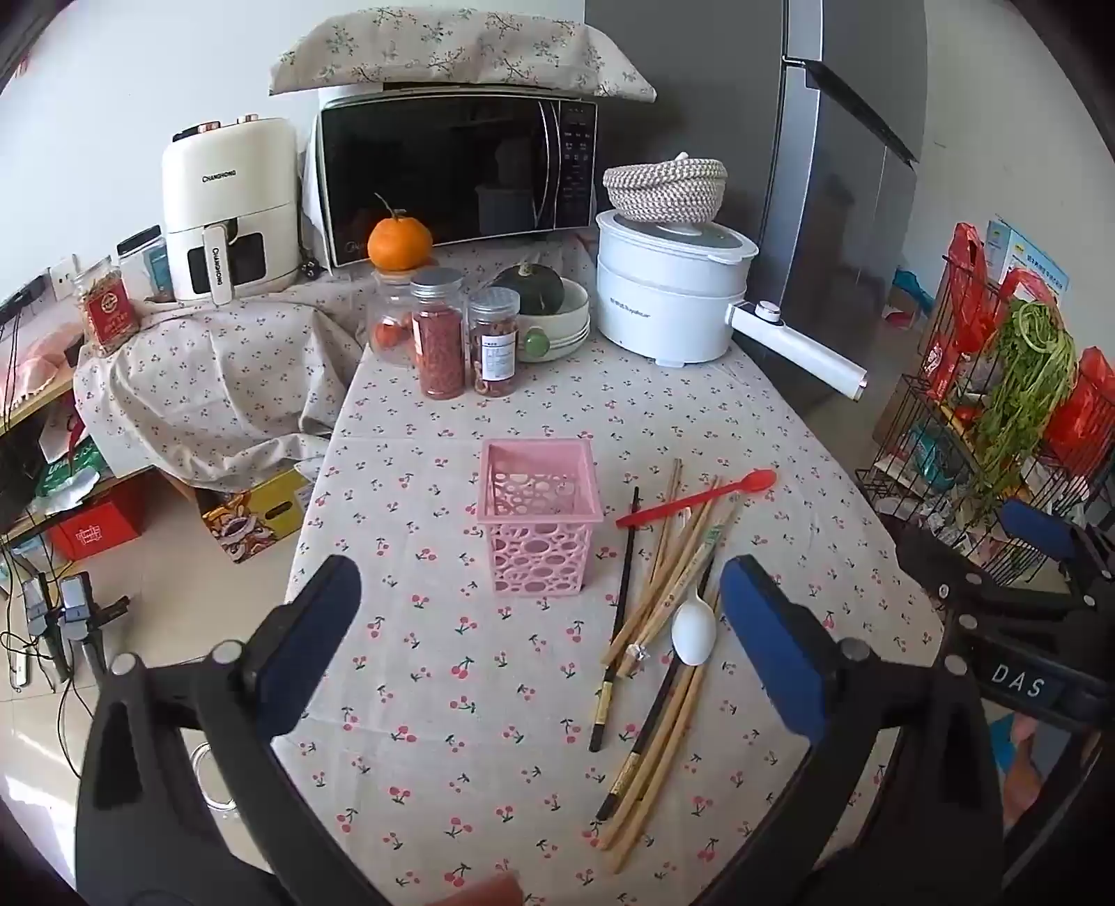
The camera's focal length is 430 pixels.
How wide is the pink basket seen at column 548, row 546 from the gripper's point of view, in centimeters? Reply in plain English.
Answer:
The real-world width of the pink basket seen at column 548, row 546 is close to 7.5 centimeters.
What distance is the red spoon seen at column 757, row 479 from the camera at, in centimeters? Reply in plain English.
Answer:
Seen from the camera, the red spoon seen at column 757, row 479 lies at a depth of 40.1 centimeters.
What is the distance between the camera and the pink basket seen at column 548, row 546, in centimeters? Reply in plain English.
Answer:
Measured from the camera, the pink basket seen at column 548, row 546 is 27.4 centimeters away.
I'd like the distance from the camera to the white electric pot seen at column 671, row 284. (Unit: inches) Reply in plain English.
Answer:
The distance between the lens and the white electric pot seen at column 671, row 284 is 19.3 inches.
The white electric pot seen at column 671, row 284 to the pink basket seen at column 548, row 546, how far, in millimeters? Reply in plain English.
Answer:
A straight line from the white electric pot seen at column 671, row 284 to the pink basket seen at column 548, row 546 would be 375 millimeters long.
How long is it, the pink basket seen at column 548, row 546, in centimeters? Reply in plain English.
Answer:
Physically, the pink basket seen at column 548, row 546 is about 11.7 centimeters in length.
